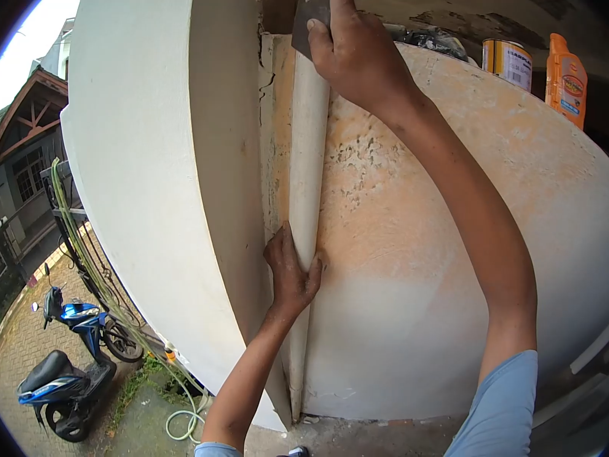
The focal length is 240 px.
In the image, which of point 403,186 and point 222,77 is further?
point 403,186

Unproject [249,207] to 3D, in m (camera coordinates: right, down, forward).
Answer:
(-0.076, -0.030, 0.317)

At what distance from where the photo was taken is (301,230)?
31.6cm

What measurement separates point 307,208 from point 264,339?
214mm

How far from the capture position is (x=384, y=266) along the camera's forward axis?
381 millimetres

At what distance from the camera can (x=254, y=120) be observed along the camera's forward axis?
0.906 feet

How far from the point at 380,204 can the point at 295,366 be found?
1.639ft

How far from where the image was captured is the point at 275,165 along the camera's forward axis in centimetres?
32.1

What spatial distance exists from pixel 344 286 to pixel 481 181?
0.321 metres

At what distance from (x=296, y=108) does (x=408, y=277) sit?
33.0 centimetres

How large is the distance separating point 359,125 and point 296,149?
86mm

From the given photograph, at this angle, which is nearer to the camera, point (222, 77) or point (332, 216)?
point (222, 77)

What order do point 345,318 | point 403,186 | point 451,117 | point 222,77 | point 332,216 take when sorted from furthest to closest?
point 345,318 > point 332,216 > point 403,186 > point 451,117 > point 222,77

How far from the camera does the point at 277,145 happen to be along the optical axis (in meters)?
0.304

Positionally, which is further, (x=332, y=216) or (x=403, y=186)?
(x=332, y=216)

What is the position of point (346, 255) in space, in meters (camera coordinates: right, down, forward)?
(0.069, 0.044, 0.382)

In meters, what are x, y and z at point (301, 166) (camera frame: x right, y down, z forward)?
(-0.004, -0.073, 0.270)

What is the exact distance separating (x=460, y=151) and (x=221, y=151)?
8.70 inches

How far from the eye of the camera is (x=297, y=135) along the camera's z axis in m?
0.251

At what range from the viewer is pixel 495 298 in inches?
6.58

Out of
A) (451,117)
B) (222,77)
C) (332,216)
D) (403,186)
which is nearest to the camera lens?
(222,77)

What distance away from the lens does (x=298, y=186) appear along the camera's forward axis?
0.930ft

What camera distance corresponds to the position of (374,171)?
0.297 metres
